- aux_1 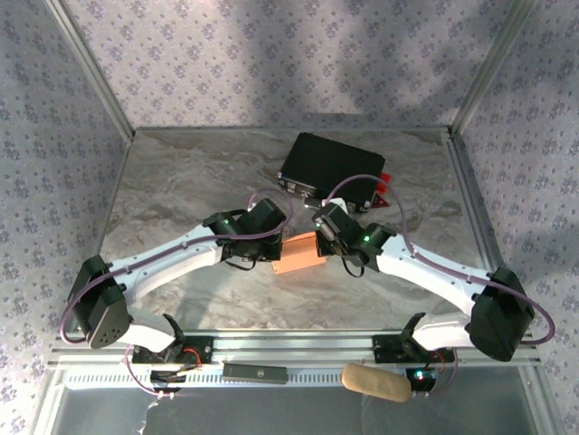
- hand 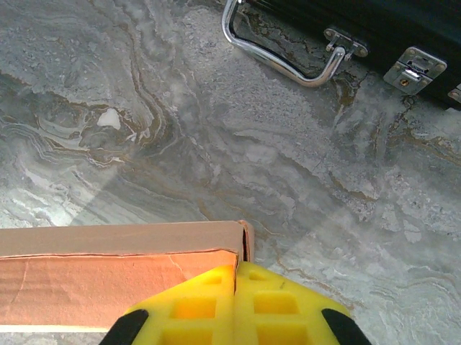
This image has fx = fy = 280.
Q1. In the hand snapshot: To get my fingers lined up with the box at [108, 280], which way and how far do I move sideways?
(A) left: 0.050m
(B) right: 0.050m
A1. A

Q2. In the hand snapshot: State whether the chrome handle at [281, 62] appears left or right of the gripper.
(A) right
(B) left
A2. A

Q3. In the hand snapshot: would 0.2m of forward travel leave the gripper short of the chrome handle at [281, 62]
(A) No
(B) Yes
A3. A

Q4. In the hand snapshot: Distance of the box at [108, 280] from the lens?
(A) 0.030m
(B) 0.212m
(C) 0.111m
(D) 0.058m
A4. C

